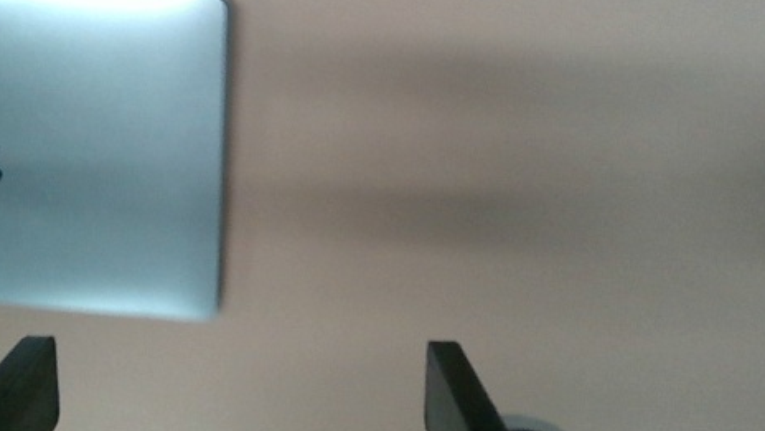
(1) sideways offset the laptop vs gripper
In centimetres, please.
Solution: left by 16.1
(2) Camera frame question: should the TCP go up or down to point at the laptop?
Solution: up
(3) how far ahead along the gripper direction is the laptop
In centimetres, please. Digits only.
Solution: 23.6
